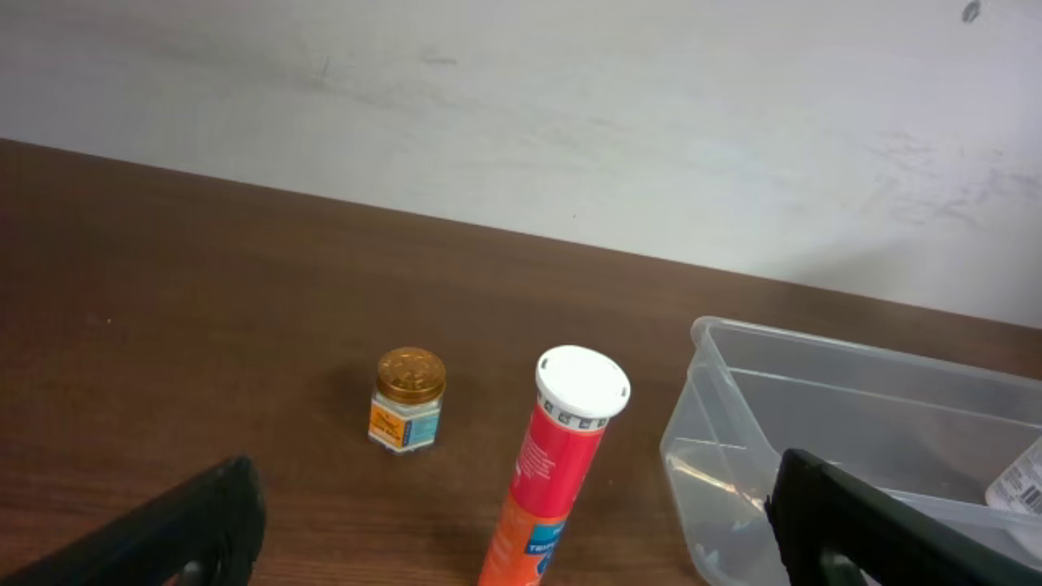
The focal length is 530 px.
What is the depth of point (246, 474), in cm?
9.1
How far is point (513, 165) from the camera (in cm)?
59.8
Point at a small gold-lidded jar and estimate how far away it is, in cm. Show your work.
Position in the image: (411, 368)
Opposite edges: (398, 451), (416, 348)
Size in pixels = √((416 − 398)² + (451 − 348)²) = 105 px
Real size ≈ 6.1 cm
Depth = focal length × real size ÷ size in pixels = 530 × 6.1 ÷ 105 = 30.8 cm
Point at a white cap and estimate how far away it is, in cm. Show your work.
Position in the image: (580, 380)
Opposite edges: (538, 360), (626, 404)
Size in pixels = √((626 − 538)² + (404 − 360)²) = 98 px
Real size ≈ 3.3 cm
Depth = focal length × real size ÷ size in pixels = 530 × 3.3 ÷ 98 = 17.8 cm
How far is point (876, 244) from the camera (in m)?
0.681
